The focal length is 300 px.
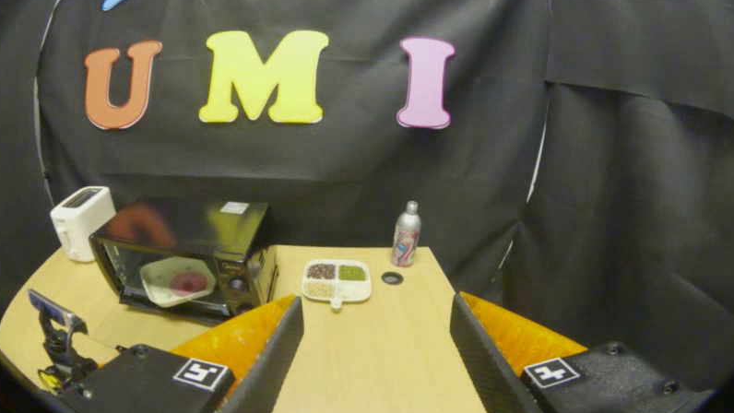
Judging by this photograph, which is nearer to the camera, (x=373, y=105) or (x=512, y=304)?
(x=373, y=105)

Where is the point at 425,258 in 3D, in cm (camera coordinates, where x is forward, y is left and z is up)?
(81.4, -16.6, -17.0)

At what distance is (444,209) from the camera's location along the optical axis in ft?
3.143

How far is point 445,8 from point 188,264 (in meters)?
1.069

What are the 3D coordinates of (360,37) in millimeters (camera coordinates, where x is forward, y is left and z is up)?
(710, 22, 546)

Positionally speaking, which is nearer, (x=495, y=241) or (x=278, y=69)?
(x=278, y=69)

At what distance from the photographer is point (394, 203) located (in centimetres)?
92.0

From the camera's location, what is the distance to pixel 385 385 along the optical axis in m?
0.408

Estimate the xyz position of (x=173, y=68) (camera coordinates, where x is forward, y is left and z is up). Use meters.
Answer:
(0.598, 0.545, 0.423)

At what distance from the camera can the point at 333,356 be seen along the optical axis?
46.8 centimetres

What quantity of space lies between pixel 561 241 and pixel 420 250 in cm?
48.7

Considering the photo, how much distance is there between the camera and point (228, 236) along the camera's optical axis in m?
0.483

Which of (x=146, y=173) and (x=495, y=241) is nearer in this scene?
(x=146, y=173)

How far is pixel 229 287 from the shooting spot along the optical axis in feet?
1.444

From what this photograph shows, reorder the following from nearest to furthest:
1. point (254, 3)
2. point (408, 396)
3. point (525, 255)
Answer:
1. point (408, 396)
2. point (254, 3)
3. point (525, 255)

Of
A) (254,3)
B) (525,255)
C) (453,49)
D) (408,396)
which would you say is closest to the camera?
(408,396)

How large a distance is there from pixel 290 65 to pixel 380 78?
0.853 feet

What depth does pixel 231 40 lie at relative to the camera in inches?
25.24

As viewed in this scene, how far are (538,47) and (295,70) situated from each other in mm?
828

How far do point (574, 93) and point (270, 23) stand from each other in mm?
972

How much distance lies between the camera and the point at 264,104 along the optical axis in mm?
743

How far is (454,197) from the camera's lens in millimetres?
945

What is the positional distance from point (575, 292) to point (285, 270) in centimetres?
88.1
